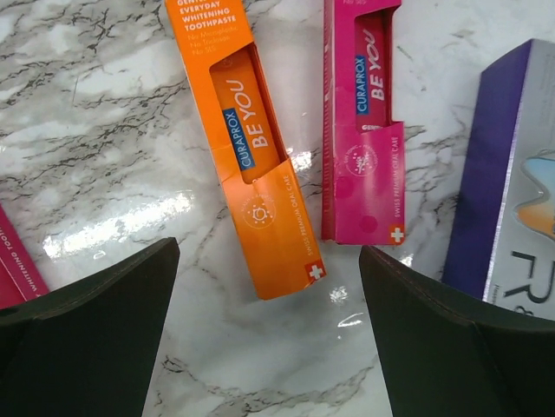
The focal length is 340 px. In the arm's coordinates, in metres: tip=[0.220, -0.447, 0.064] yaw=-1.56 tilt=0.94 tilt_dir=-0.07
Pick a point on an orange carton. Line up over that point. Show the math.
Orange carton: pixel (214, 39)
Spot straight below the gripper: (263, 253)
Gap right in the picture ≈ -0.024 m
Gap up in the picture ≈ 0.104 m
Picture right, in the arm's axes = (cos(yaw), sin(yaw)) = (cos(-1.56), sin(-1.56)) = (0.011, -1.000)
Picture up, in the arm's axes = (-sin(yaw), cos(yaw)) = (1.000, 0.011)
Move = gap right · picture right + gap up · picture up = -0.024 · (0.011, -1.000) + 0.104 · (1.000, 0.011) = (0.104, 0.025) m
Goal = tip + move = (0.220, -0.447) + (0.104, 0.025) = (0.324, -0.422) m
Length of the move = √(0.104² + 0.025²) = 0.107 m
Already lined up (within 0.02 m)? 0.107 ≥ 0.02, so no
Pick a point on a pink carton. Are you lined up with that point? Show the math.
Pink carton: pixel (362, 206)
Spot straight below the gripper: (263, 253)
Gap right in the picture ≈ 0.049 m
Gap up in the picture ≈ 0.022 m
Picture right, in the arm's axes = (cos(yaw), sin(yaw)) = (cos(-1.56), sin(-1.56)) = (0.011, -1.000)
Picture up, in the arm's axes = (-sin(yaw), cos(yaw)) = (1.000, 0.011)
Move = gap right · picture right + gap up · picture up = 0.049 · (0.011, -1.000) + 0.022 · (1.000, 0.011) = (0.023, -0.049) m
Goal = tip + move = (0.220, -0.447) + (0.023, -0.049) = (0.243, -0.496) m
Length of the move = √(0.023² + (-0.049)²) = 0.054 m
Lined up (within 0.02 m)? 0.054 ≥ 0.02, so no
